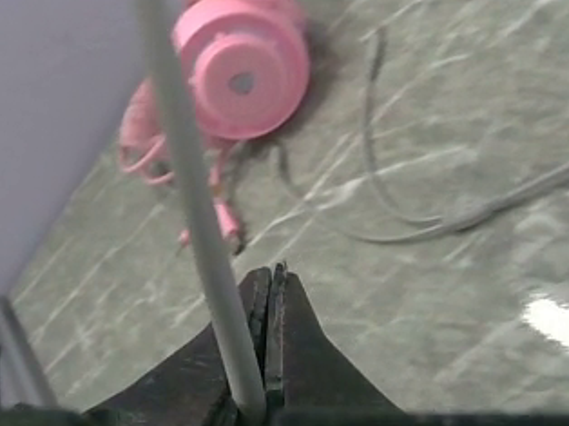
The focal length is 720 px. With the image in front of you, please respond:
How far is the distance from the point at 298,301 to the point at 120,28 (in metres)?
0.688

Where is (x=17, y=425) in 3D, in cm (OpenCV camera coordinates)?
(-1.3, 1.0, 3.4)

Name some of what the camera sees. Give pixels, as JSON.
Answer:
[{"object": "thin pale cable", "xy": [156, 42]}]

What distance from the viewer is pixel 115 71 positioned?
2.513 ft

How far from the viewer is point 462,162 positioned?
39.6cm

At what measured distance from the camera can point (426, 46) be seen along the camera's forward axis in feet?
1.529

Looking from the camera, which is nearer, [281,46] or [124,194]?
[281,46]

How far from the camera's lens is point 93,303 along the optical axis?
62.2 cm

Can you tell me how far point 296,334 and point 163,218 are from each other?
1.665 ft

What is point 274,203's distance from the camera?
503 millimetres

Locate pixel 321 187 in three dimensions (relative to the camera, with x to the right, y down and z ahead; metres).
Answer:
(0.025, -0.017, 0.474)

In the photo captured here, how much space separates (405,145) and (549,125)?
0.311 feet

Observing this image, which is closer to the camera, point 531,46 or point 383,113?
point 531,46

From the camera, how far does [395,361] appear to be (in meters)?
0.364

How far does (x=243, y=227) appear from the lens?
51.4cm

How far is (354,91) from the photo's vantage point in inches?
19.55

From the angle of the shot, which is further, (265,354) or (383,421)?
(265,354)

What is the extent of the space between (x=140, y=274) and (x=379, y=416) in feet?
1.862
